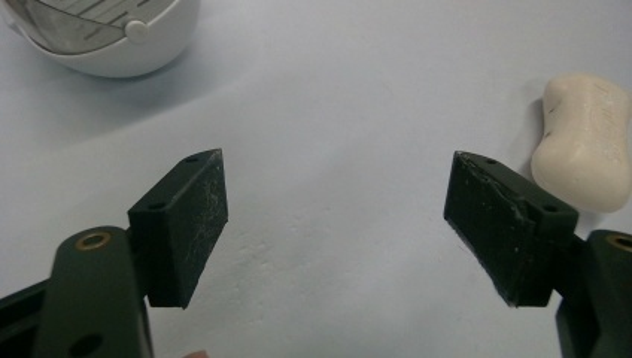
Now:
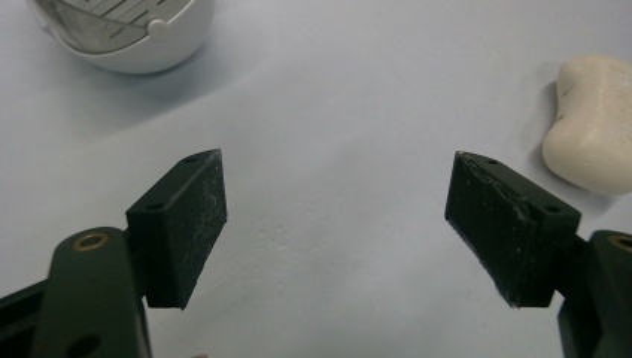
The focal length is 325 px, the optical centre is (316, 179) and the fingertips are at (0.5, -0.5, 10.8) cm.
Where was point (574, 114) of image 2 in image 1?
[561, 131]
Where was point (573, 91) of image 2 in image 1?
[559, 109]
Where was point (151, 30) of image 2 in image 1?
[129, 31]
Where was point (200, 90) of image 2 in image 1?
[183, 96]
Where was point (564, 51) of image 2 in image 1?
[550, 68]
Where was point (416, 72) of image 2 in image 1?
[406, 84]
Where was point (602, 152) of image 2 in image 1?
[590, 170]
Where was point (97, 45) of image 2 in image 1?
[70, 46]
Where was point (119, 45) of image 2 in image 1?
[94, 46]
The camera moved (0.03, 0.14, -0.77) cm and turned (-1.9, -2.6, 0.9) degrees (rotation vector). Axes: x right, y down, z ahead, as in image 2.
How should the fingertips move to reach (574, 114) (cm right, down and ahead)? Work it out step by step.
In image 1: (561, 131)
Lens distortion: small, but the parallax is too slight for a reliable depth
Depth ≈ 18.6 cm
Right of the camera ≈ 15.0 cm
Down from the camera ≈ -3.8 cm
Offset = (right, down, depth) − fingertips = (15.0, -3.8, 18.6) − (0.5, -0.5, 10.8) = (14.5, -3.3, 7.8) cm
Would closing now pinch that exact spot? no
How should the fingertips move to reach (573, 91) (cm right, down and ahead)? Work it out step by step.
In image 1: (559, 109)
Lens distortion: small
Without the rotation = (559, 109) rotated by (1.9, 2.6, -0.9) degrees = (584, 91)
Disparity in x = 584 − 573 = 11 px
Pixels from centre = 584 − 316 = 268 px
Depth = (focal length × move right − pixels from centre × move ahead) / disparity = (325 × 0.03 − 268 × (-0.77)) / 11 = (9.75 − (-206.36)) / 11 = 216.11 / 11 = 19.6 cm
Right of the camera ≈ 15.7 cm
Down from the camera ≈ -5.3 cm
Offset = (right, down, depth) − fingertips = (15.7, -5.3, 19.6) − (0.5, -0.5, 10.8) = (15.2, -4.8, 8.8) cm
Would closing now pinch that exact spot? no
